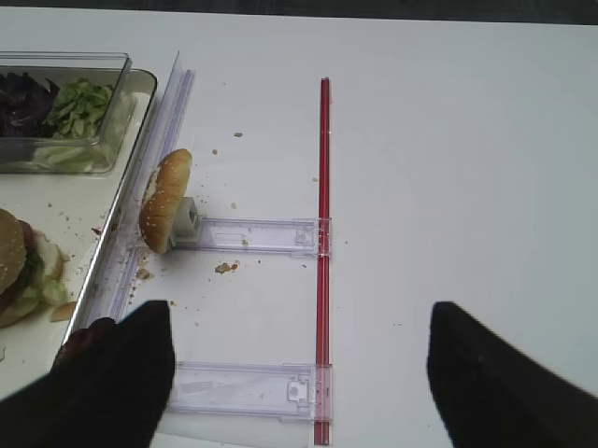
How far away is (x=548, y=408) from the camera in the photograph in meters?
0.07

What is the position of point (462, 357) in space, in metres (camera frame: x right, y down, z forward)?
(0.034, 0.032, 0.098)

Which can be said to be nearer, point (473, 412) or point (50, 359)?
point (473, 412)

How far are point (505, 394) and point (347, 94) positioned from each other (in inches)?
19.07

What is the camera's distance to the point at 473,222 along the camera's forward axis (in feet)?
1.39

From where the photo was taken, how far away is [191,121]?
50.2 centimetres

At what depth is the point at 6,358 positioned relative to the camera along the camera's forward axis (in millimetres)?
338

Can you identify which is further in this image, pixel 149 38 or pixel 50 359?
pixel 149 38

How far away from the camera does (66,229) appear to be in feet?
1.34

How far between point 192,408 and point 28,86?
1.240ft

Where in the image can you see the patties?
(89, 334)

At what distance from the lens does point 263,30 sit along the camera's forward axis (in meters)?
0.61

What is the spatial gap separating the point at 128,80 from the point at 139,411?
457mm

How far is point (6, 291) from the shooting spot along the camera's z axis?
341mm

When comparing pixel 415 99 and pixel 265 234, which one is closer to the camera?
pixel 265 234

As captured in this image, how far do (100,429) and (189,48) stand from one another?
0.57 m

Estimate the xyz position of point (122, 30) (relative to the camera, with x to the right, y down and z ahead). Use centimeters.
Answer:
(-23.6, -23.7, 60.7)

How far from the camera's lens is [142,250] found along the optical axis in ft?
1.31
